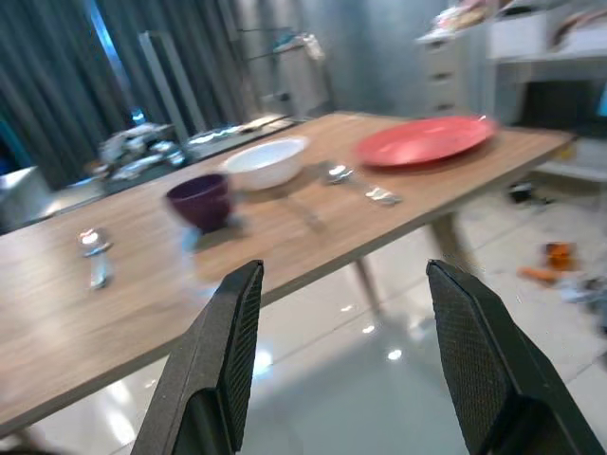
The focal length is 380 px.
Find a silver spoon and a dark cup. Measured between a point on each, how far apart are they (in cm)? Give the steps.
Silver spoon: pixel (336, 174), depth: about 57.3 cm
Dark cup: pixel (201, 199), depth: about 50.8 cm
Difference across the image: about 18.9 cm
Depth difference = 57.3 - 50.8 = 6.5 cm
Straight-line distance = sqrt(difference across the image^2 + depth difference^2) = sqrt(18.9^2 + 6.5^2) = 20.0 cm
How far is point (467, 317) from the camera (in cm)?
8.2
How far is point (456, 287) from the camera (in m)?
0.089
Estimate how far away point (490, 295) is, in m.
0.084
